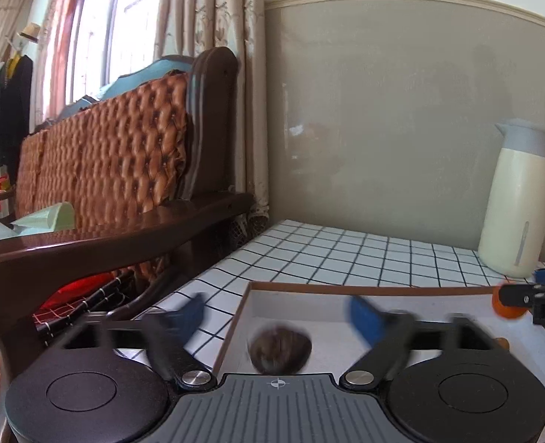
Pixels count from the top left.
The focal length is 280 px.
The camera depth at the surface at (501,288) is 0.18 metres.
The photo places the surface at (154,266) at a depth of 0.53 metres.
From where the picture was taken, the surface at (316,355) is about 0.24 metres away.
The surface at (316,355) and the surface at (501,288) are 0.18 metres apart.
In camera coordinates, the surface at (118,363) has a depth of 0.06 metres.
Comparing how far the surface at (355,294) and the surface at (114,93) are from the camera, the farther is the surface at (114,93).
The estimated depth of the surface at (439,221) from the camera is 0.52 metres.
